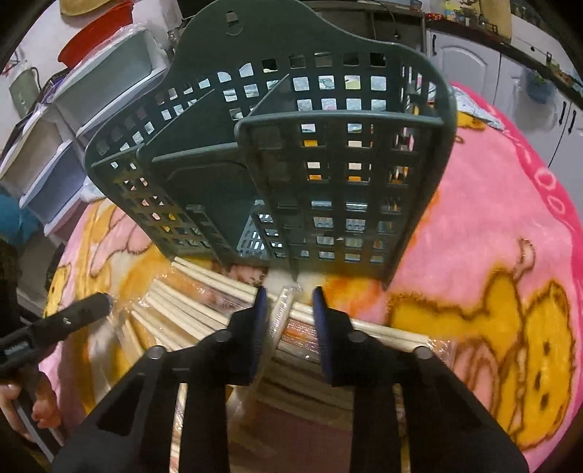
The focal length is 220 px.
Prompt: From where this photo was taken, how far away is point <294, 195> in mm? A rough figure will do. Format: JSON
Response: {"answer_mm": 83}

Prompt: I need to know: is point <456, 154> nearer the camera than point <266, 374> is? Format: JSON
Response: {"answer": false}

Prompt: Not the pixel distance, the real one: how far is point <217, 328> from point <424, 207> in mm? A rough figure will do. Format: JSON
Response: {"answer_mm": 131}

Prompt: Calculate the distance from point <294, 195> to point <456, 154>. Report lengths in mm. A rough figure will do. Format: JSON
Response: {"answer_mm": 217}

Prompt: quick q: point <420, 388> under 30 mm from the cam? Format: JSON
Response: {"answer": false}

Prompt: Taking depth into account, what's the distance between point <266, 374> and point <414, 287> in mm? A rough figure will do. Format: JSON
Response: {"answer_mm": 101}

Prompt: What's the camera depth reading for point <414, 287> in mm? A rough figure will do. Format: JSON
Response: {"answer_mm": 121}

